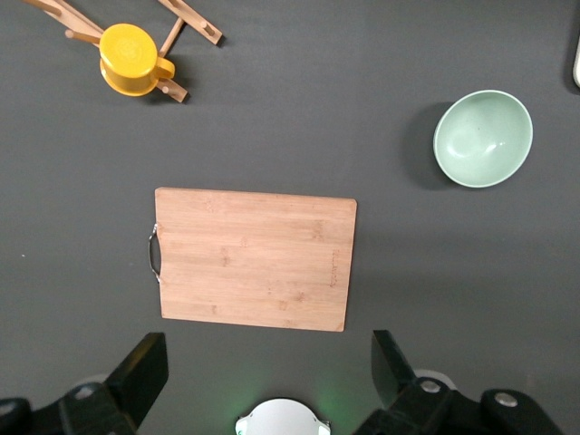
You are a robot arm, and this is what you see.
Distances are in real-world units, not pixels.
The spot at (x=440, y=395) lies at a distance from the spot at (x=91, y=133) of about 0.629 m.
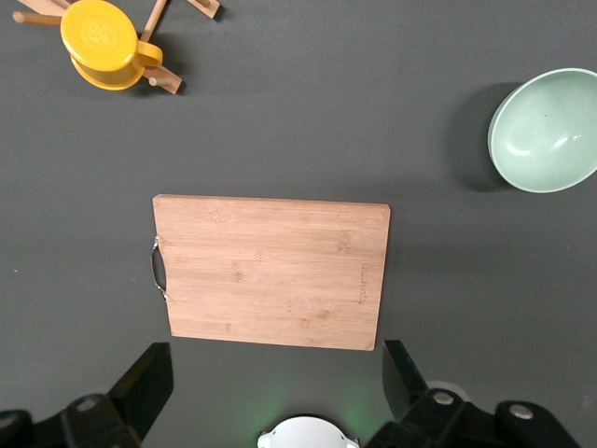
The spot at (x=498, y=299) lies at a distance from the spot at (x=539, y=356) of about 0.130 m.
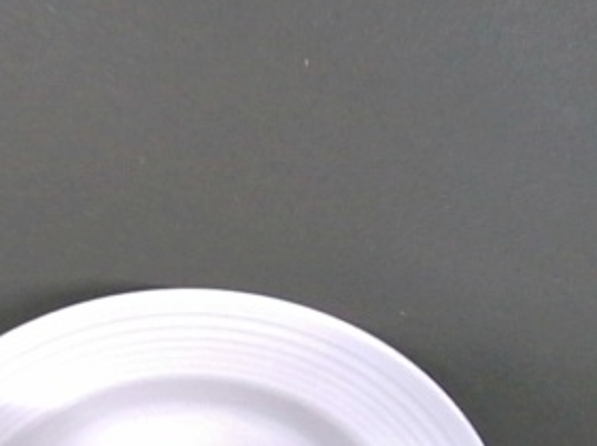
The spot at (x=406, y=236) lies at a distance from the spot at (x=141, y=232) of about 0.088 m.
